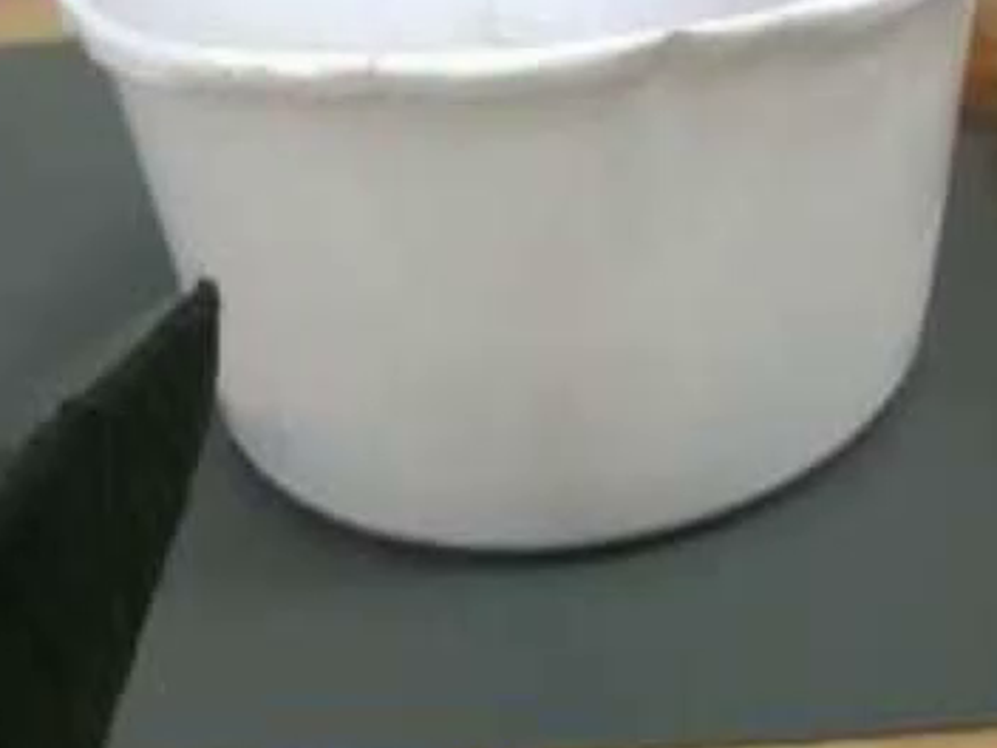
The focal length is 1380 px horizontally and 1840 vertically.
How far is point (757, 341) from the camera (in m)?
0.293
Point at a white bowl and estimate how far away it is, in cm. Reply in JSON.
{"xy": [548, 160], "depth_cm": 26.2}
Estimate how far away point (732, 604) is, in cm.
29.0
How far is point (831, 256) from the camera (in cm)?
29.6
